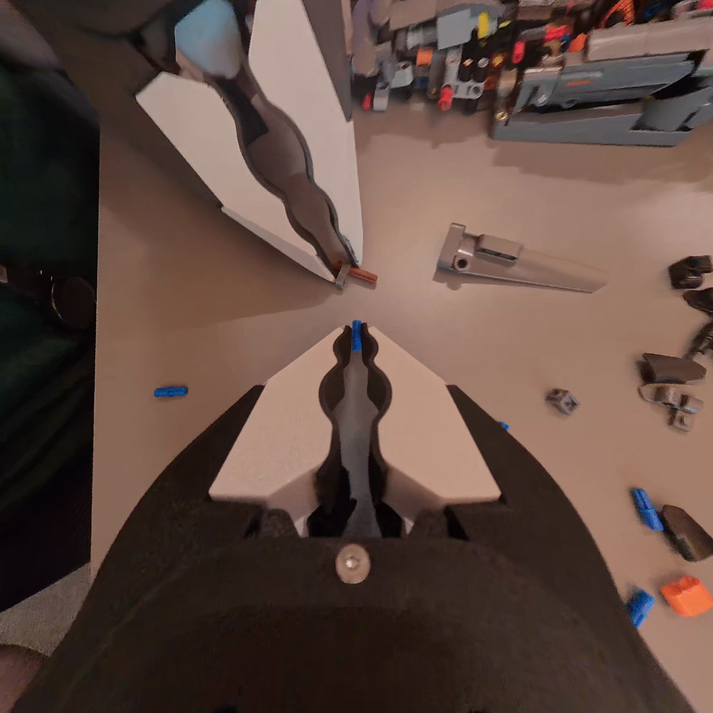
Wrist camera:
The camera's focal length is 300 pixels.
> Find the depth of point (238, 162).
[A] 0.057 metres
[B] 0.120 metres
[B] 0.120 metres
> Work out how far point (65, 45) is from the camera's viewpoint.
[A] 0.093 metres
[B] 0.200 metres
[A] 0.093 metres
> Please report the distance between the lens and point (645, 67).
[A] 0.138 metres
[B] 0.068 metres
[A] 0.138 metres
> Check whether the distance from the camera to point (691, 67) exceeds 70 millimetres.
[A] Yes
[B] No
[A] Yes
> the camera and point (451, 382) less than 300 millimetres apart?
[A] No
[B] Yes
[B] Yes
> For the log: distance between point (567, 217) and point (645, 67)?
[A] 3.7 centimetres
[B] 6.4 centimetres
[B] 6.4 centimetres
